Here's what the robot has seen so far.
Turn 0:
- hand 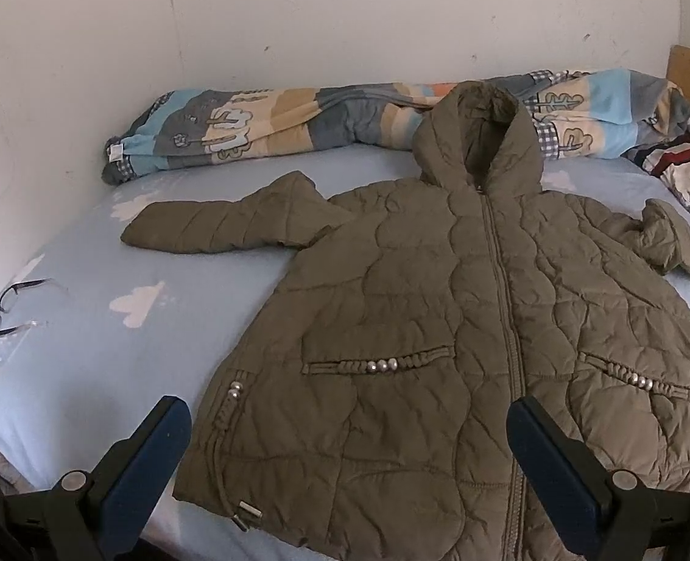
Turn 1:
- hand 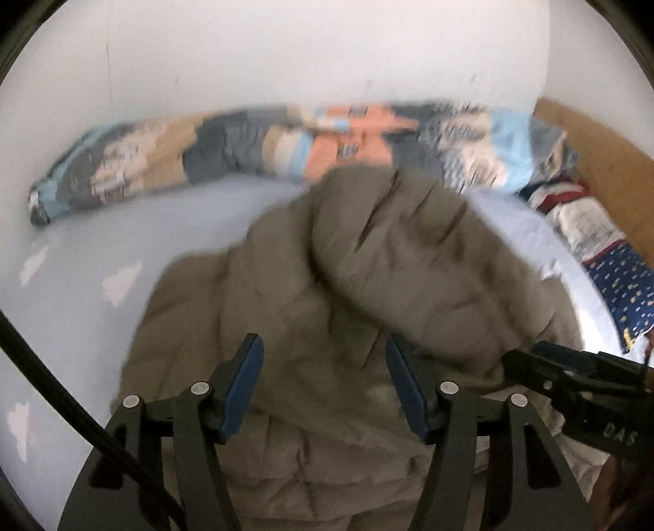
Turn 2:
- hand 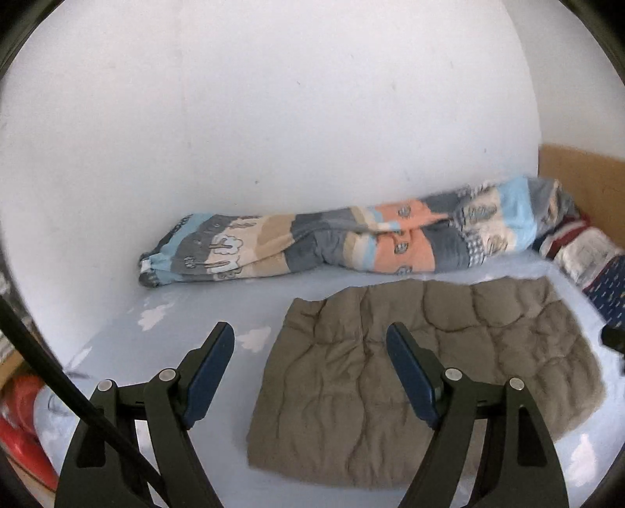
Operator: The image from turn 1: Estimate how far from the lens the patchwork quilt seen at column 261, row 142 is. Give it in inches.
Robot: The scene depth at the patchwork quilt seen at column 261, row 142 is 17.4 inches.
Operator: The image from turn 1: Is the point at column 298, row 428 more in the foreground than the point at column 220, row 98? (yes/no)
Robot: yes
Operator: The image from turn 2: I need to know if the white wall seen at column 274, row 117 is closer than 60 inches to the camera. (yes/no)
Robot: yes
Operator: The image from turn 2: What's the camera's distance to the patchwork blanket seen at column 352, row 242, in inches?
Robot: In camera coordinates, the patchwork blanket seen at column 352, row 242 has a depth of 27.1 inches.
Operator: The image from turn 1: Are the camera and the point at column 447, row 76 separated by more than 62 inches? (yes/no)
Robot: no
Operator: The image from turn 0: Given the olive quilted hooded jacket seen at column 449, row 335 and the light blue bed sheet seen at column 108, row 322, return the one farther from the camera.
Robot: Of the olive quilted hooded jacket seen at column 449, row 335 and the light blue bed sheet seen at column 108, row 322, the one farther from the camera is the light blue bed sheet.
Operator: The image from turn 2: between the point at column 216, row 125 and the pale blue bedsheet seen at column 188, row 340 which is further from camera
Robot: Comparing the point at column 216, row 125 with the pale blue bedsheet seen at column 188, row 340, the object at greater depth is the point at column 216, row 125.
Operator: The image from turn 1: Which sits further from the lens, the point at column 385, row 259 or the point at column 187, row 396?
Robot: Looking at the point at column 187, row 396 and the point at column 385, row 259, the one further back is the point at column 385, row 259.
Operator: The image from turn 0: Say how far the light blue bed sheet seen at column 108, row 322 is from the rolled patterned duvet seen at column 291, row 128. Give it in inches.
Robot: The light blue bed sheet seen at column 108, row 322 and the rolled patterned duvet seen at column 291, row 128 sit about 25.2 inches from each other.
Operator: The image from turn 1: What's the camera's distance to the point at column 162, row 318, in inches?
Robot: The point at column 162, row 318 appears at a camera distance of 6.3 inches.
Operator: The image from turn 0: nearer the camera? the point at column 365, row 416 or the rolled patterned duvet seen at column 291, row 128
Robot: Of the point at column 365, row 416 and the rolled patterned duvet seen at column 291, row 128, the camera is closer to the point at column 365, row 416.
